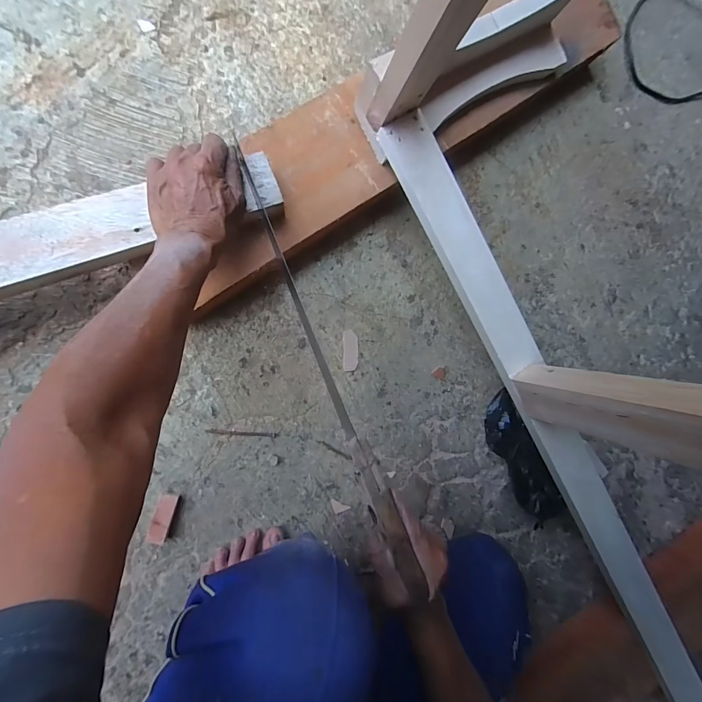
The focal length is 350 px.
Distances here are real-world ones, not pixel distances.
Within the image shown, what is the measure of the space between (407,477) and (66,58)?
766mm

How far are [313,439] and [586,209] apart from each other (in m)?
0.631

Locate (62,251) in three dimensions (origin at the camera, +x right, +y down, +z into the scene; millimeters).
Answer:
(-313, -107, 381)

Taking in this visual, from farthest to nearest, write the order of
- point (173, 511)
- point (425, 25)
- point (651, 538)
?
point (651, 538) → point (173, 511) → point (425, 25)

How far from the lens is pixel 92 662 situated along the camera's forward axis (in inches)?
6.19

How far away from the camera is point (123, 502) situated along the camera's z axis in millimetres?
214

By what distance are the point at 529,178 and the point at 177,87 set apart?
1.881ft

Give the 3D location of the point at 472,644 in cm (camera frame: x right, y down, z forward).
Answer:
(16.2, 38.9, 46.6)

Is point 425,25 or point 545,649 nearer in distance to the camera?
point 425,25

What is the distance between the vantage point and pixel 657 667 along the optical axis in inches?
24.03

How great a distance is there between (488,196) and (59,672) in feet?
2.295

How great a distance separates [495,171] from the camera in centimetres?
60.2

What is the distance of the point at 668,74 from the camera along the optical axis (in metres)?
0.662

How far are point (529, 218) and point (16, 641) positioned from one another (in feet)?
2.437

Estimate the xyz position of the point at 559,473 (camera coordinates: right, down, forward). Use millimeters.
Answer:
(319, 187, 538)

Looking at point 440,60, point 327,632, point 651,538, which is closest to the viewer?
point 327,632

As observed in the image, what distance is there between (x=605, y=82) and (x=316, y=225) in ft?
2.048

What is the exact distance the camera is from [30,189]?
45.8 centimetres

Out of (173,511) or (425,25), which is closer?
(425,25)

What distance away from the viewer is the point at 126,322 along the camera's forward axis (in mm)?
272

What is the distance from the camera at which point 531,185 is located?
24.34 inches

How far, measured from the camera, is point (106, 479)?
20.8 centimetres

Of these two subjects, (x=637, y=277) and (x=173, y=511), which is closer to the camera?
(x=173, y=511)
